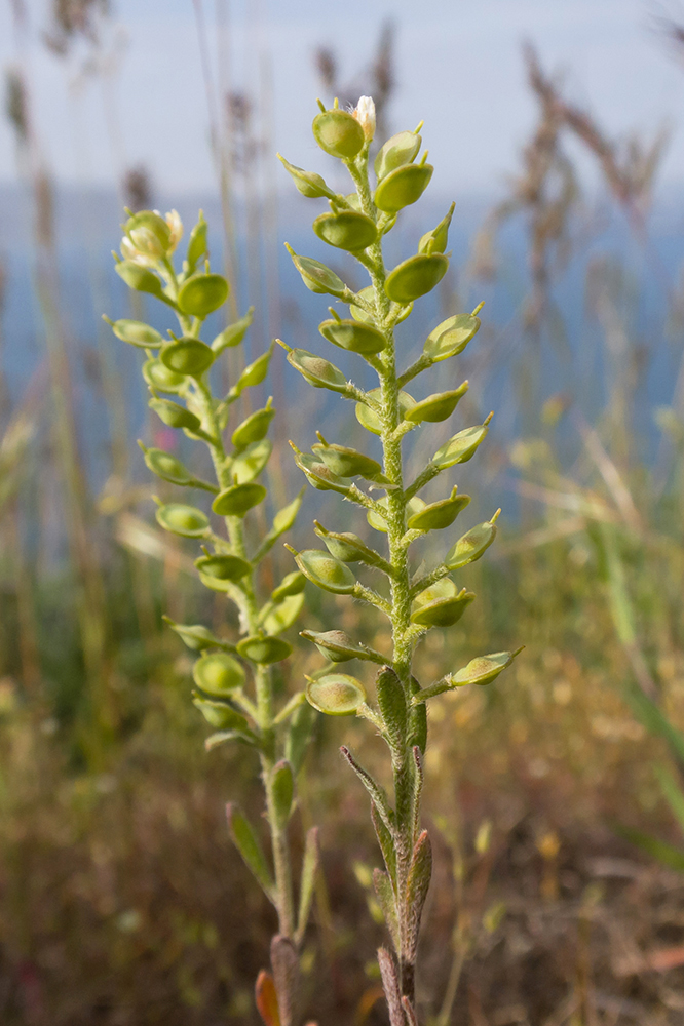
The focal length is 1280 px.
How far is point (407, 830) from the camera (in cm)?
12.6
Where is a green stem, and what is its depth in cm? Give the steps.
Location: (397, 580)
Edge pixels: (367, 155), (410, 998)
Size in the image = sqrt((410 - 367)**2 + (998 - 155)**2) = 844 px
Actual size ~ 8.3 cm
Depth = focal length * actual size / size in the image = 1280 * 8.3 / 844 = 12.6 cm
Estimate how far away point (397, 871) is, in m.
0.126
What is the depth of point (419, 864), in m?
0.123
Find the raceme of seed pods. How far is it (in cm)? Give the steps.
Location: (395, 507)
Edge pixels: (367, 97), (410, 1024)
Size in the image = sqrt((410 - 367)**2 + (1024 - 97)**2) = 928 px
Actual size ~ 9.0 cm
Depth = focal length * actual size / size in the image = 1280 * 9.0 / 928 = 12.4 cm
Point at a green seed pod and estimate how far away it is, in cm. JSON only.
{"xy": [341, 646], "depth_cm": 12.3}
